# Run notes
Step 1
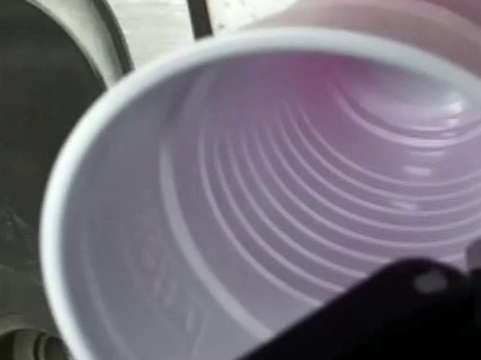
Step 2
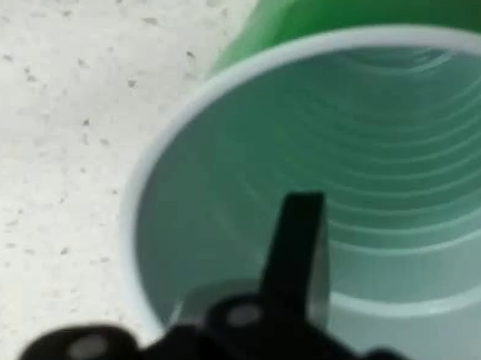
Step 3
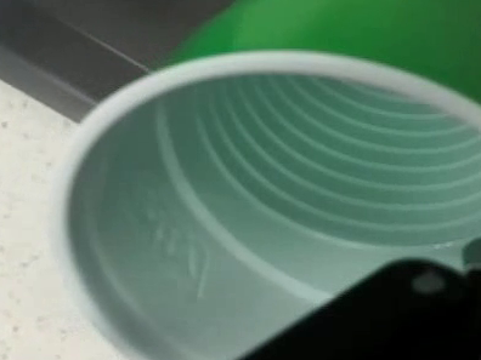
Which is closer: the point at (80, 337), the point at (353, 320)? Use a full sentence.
From the camera's viewpoint, the closer of the point at (80, 337) and the point at (353, 320) is the point at (353, 320).
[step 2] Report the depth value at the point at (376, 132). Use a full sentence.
The camera sees the point at (376, 132) at a depth of 21.9 cm.
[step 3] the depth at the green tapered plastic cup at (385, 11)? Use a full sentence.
The green tapered plastic cup at (385, 11) is at a depth of 13.0 cm.
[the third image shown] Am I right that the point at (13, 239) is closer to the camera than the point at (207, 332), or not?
No
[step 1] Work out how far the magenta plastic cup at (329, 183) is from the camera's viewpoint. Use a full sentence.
From where the picture was taken, the magenta plastic cup at (329, 183) is about 21.6 cm away.
